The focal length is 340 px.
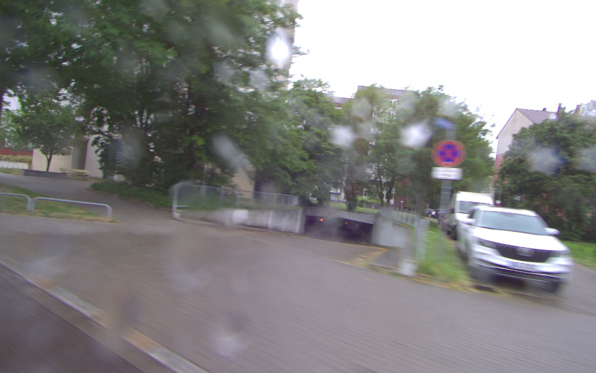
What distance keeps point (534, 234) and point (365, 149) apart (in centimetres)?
2575

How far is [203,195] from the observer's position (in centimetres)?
1419

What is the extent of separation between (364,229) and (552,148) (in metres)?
20.7

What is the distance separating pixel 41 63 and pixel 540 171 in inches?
1492

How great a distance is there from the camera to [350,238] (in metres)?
38.2

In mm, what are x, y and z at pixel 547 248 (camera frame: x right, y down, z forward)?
(5219, 1232, 6852)

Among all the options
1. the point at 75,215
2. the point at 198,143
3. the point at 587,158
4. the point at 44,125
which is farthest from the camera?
the point at 587,158

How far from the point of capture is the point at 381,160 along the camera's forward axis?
2978 cm

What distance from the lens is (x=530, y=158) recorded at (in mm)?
35269

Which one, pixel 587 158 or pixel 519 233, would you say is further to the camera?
pixel 587 158

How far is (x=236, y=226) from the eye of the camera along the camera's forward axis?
14986 millimetres

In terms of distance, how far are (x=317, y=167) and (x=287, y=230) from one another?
8.55 meters

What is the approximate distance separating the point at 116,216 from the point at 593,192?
33.9 meters

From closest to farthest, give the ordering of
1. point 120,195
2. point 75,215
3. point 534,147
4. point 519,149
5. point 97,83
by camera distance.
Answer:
point 75,215 → point 97,83 → point 120,195 → point 534,147 → point 519,149

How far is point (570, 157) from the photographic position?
100 feet

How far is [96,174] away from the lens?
29.7m

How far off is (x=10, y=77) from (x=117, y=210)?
4.92m

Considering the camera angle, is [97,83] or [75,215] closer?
[75,215]

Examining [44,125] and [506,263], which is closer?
[506,263]

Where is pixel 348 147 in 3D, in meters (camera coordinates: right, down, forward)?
(5.05, -3.67, 33.50)

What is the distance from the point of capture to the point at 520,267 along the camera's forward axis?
22.3ft

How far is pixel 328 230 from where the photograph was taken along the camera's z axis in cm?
4369

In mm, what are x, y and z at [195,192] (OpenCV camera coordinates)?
(-4578, 261, 15316)
